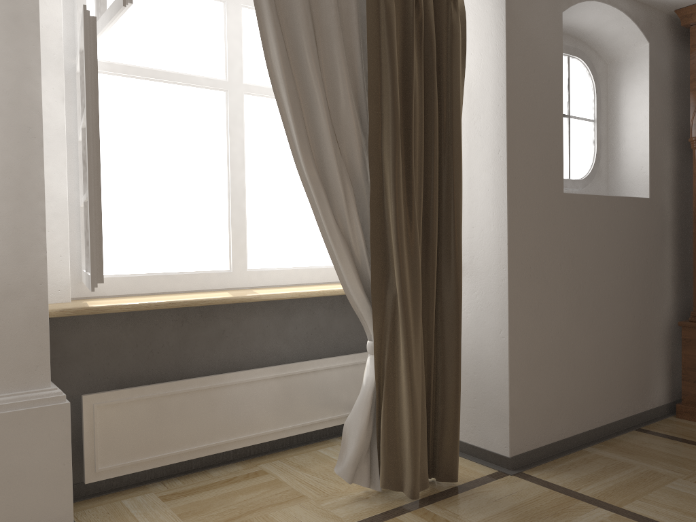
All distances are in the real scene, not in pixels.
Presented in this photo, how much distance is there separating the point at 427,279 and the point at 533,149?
0.79m

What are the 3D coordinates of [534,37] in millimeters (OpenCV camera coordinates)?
(846, -1012, 2733)

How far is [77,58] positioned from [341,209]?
1.18 m

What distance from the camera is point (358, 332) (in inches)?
130

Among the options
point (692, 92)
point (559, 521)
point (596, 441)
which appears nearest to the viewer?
point (559, 521)

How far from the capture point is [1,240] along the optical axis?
197 centimetres

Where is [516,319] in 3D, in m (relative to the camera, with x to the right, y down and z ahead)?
(0.75, 0.26, 2.69)

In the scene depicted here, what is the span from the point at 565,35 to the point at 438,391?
2.08m

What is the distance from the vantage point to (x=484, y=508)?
7.55 feet

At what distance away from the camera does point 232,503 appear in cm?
238

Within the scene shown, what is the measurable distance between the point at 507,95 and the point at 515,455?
1591mm

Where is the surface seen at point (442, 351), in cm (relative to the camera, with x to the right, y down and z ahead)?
(40, 39, 256)

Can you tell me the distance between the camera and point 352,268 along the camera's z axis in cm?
235

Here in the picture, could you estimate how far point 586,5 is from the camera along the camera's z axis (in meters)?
3.04

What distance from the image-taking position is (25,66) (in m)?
2.00

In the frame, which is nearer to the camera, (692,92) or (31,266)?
(31,266)

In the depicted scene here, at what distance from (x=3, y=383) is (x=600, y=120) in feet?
10.5

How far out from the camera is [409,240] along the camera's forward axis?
239cm

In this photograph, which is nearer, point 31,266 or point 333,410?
point 31,266

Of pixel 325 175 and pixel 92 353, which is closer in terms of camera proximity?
pixel 325 175

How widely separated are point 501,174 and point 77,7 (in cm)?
192

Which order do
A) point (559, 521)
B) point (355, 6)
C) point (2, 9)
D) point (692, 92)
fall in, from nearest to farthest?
1. point (2, 9)
2. point (559, 521)
3. point (355, 6)
4. point (692, 92)

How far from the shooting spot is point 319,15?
7.51 ft
